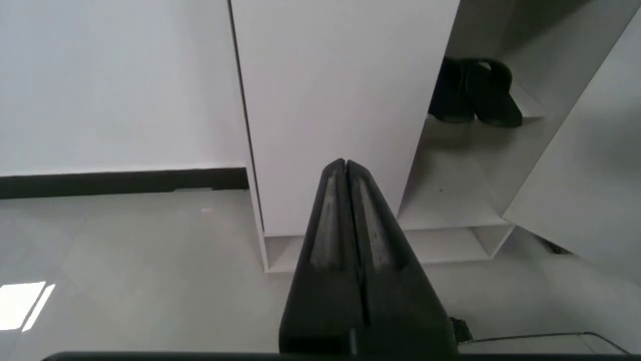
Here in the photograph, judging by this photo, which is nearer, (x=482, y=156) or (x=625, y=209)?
(x=625, y=209)

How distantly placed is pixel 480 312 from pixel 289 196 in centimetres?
42.6

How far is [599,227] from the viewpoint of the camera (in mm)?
509

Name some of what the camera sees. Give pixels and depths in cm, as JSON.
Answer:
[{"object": "floor", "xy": [120, 261], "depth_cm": 65.2}]

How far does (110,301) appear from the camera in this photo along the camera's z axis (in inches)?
23.61

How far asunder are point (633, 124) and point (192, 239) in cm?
75.7

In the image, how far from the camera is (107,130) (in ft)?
2.14

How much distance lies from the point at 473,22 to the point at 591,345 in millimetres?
624

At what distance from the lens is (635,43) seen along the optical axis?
1.242ft

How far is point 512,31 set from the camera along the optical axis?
58.2 centimetres

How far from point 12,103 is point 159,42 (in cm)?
31.8

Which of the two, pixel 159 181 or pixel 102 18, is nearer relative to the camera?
pixel 102 18

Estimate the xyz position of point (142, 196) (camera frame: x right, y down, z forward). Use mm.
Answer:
(-414, 25, 755)

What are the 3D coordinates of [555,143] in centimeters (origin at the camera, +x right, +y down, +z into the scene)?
(34.9, -6.1, 47.8)

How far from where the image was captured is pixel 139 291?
2.015 ft

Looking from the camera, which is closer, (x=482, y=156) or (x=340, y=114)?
(x=340, y=114)

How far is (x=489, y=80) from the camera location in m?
0.51

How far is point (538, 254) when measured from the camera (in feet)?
2.31
